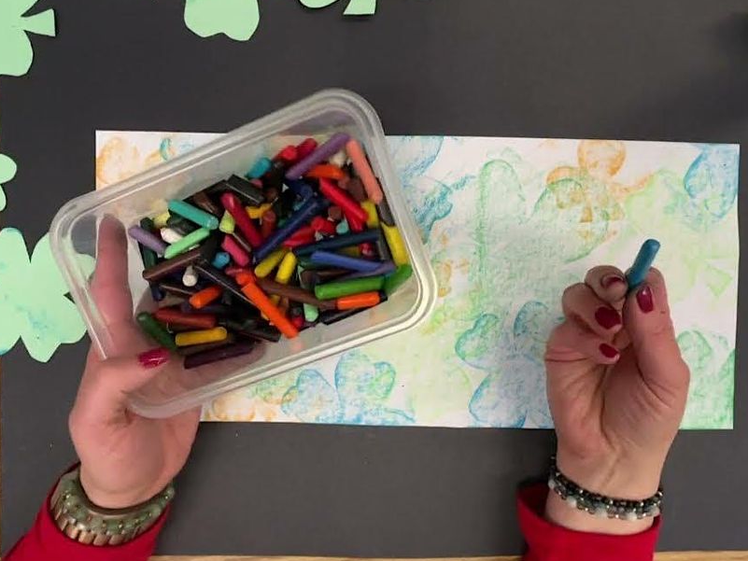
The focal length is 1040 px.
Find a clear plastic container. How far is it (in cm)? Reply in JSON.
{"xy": [207, 175], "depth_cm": 55.1}
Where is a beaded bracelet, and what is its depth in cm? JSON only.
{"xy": [600, 500], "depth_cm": 55.8}
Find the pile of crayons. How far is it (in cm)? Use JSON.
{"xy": [270, 254], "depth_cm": 54.5}
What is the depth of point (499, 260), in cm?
59.2
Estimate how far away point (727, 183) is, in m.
0.598
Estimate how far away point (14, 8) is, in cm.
58.2
